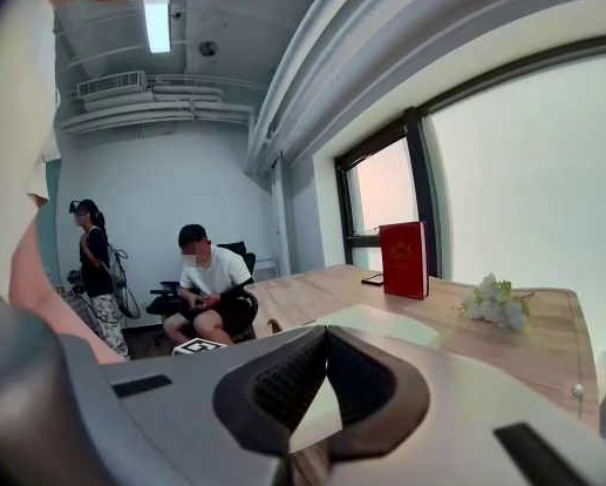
Camera distance of the spot located at column 375, row 325? No need to be exact. Tell me briefly.
=> Somewhere near 34 cm.
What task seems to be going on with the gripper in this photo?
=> The gripper is held at a table with a few items on it, perhaps about to handle one of them.
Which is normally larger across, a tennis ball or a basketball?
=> A basketball
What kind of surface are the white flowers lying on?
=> A light wooden tabletop
Report the depth value at the surface at column 245, row 98. No need to be exact. Tell me briefly.
=> I'd estimate 213 cm.
For the log: distance between the surface at column 210, row 142 and the spot located at column 375, row 325? No need to be exact. Tell me briefly.
=> Roughly 287 cm in a straight line.
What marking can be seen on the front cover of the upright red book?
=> A gold-coloured crest-like emblem
